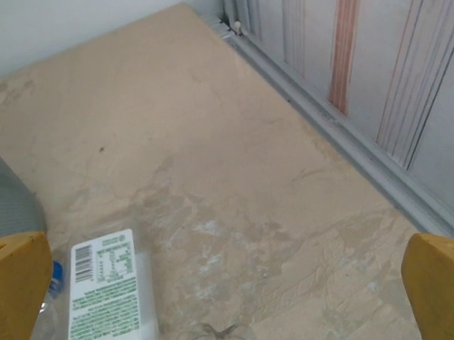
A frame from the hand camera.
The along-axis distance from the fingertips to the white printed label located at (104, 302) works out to 0.104m.
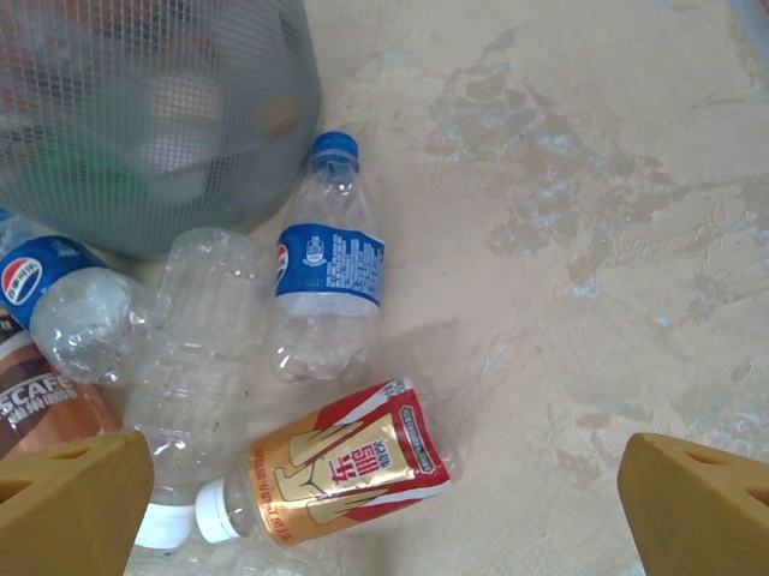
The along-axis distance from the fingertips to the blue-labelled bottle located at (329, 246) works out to 0.177m.
